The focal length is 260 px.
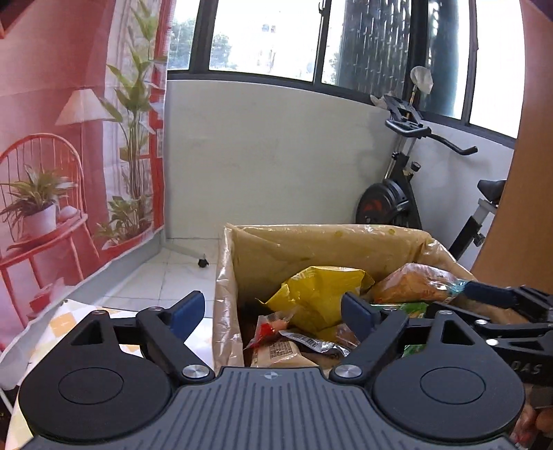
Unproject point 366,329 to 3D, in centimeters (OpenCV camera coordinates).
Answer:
(4.1, 4.1, 10.2)

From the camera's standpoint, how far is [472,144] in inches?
37.91

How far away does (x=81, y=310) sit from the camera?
1.251 feet

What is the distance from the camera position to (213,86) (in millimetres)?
1224

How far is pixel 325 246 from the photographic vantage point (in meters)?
0.314

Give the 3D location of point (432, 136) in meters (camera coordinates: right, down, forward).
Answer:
(0.881, -0.542, 1.153)

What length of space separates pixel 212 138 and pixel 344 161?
2.711ft

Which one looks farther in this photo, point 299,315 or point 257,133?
point 257,133

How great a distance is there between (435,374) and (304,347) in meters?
0.174

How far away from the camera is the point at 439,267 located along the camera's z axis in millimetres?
296

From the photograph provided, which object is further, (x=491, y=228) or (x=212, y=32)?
(x=212, y=32)

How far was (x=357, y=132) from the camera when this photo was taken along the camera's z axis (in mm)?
1480

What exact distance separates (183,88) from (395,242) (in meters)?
1.360

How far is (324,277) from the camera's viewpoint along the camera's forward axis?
27.2cm

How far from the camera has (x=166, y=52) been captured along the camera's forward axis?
0.923m

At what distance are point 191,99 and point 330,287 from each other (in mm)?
1357

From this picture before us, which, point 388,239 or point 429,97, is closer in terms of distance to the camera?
point 388,239

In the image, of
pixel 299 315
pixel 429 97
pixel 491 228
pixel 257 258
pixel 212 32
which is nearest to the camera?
pixel 299 315

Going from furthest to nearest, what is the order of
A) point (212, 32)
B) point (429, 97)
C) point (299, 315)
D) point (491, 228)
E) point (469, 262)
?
point (429, 97) → point (212, 32) → point (469, 262) → point (491, 228) → point (299, 315)

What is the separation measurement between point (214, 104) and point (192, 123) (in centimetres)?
16.2

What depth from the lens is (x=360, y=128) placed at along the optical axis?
1474 mm

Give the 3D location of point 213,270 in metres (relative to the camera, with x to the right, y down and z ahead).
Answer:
(-0.319, 0.194, 1.358)

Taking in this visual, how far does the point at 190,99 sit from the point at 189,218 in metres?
0.718
